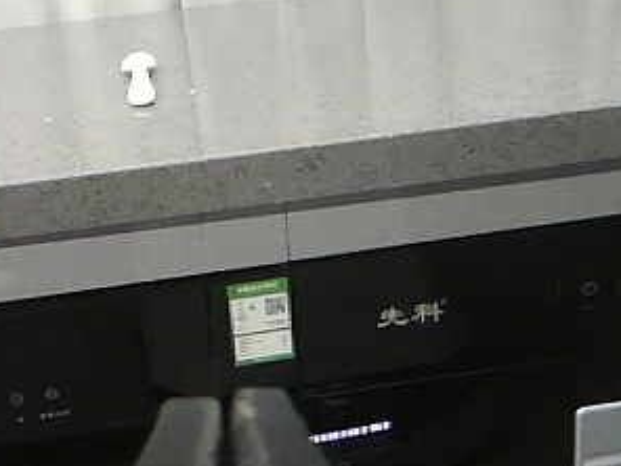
Is the spot at pixel (82, 22) less than 200 centimeters out from the lens?
Answer: yes
Distance of the spot at pixel (76, 22) from the lens? Tell me briefly.
Answer: 124.6 centimeters from the camera.
Measure how much further back the spot at pixel (53, 307) is relative to the spot at pixel (181, 410). Answer in a sentence.
Answer: The gap is 60.5 centimeters.
Estimate, in the real 3D scene, the distance from the spot at pixel (582, 225) to the spot at pixel (53, 307). Tell me briefly.
Answer: Estimated: 38.4 centimeters.
Range to the spot at pixel (330, 11)? Answer in a sentence.
Answer: Its depth is about 116.3 centimeters.
Give an estimate of the distance between the spot at pixel (330, 11) and the spot at pixel (76, 22). Tell me briefly.
Answer: roughly 31.8 centimeters
Report the depth value at the spot at pixel (49, 339). Tell me briefly.
Answer: 72.4 centimeters, roughly.
Please tell me the depth of the spot at pixel (582, 225) as seen from the camera. Tell me briefly.
Answer: Roughly 77.7 centimeters.
